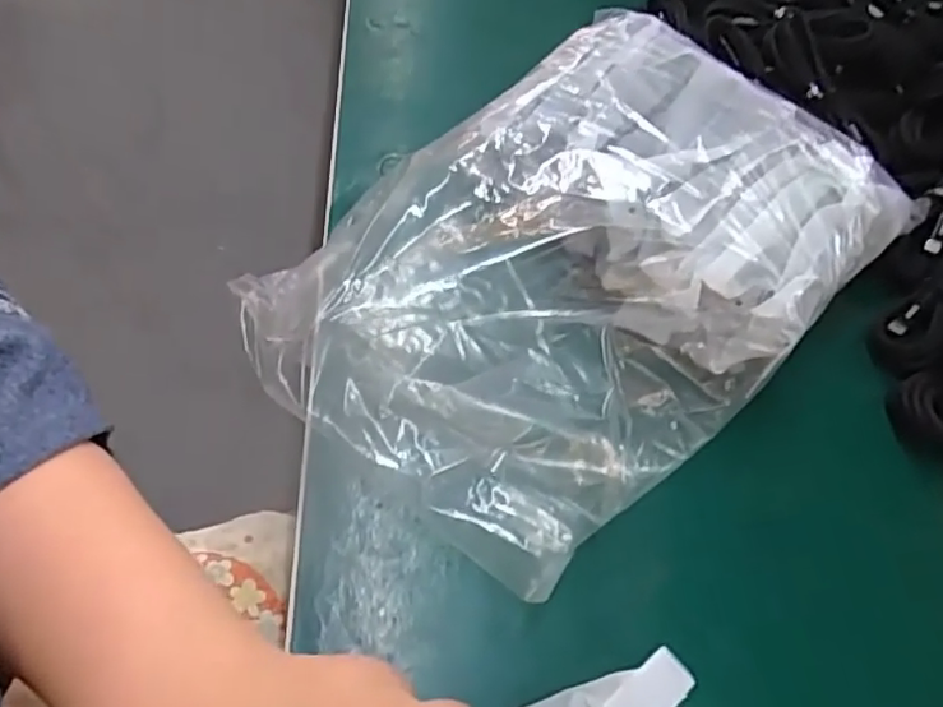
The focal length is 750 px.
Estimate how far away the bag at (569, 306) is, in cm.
37.7
